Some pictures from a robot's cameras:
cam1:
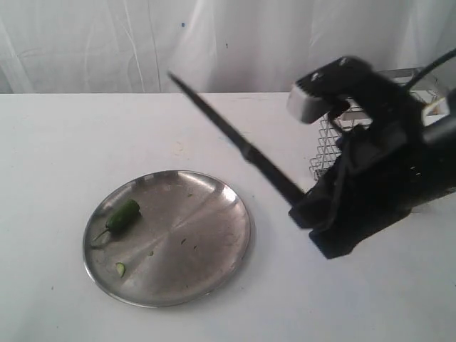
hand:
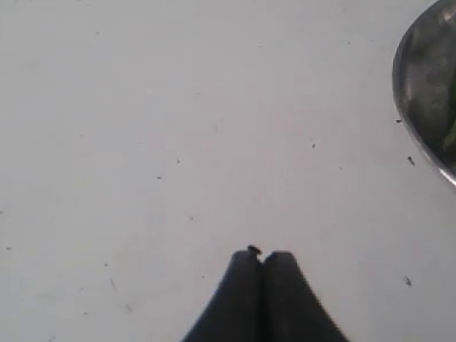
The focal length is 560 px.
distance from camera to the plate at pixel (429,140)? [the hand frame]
It's roughly 30.4cm from the lens.
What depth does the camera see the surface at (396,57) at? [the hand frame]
Looks like 35.2cm.
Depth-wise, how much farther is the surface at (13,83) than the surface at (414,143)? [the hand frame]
Approximately 8.9cm.
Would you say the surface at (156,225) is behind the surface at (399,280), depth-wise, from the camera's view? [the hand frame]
Yes.
